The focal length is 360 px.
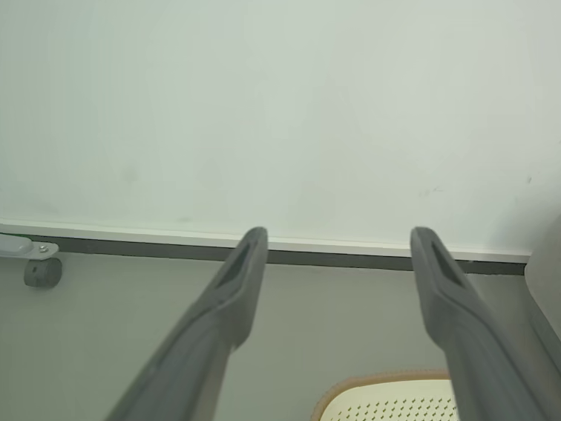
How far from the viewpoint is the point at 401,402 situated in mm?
445

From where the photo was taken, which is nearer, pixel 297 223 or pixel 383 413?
pixel 383 413

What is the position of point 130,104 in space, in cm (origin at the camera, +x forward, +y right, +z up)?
(61.3, -23.3, 16.8)

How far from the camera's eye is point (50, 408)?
52.6 cm

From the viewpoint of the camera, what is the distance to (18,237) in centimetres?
69.4

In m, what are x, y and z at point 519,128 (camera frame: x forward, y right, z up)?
(0.585, 0.423, 0.147)

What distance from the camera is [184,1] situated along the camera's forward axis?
0.530 meters

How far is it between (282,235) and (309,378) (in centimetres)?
27.9

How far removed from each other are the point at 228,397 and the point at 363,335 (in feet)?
0.834

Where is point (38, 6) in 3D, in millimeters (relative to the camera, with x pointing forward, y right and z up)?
(546, -333, 283)

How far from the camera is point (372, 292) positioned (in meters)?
0.723

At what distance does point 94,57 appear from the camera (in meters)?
0.578

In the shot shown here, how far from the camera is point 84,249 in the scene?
29.86 inches

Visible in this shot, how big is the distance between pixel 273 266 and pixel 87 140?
40.0 cm

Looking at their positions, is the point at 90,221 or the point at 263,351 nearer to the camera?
the point at 263,351

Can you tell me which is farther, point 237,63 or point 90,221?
point 90,221

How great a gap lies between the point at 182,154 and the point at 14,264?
39.4 cm

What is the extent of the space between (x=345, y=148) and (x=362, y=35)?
181 millimetres

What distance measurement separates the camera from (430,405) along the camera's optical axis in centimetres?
44.7

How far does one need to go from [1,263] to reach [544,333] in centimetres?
100.9

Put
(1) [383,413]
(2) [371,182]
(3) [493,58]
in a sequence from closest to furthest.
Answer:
1. (1) [383,413]
2. (3) [493,58]
3. (2) [371,182]

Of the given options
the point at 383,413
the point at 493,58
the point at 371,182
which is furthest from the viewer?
the point at 371,182

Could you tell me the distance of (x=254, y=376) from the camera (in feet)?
1.882
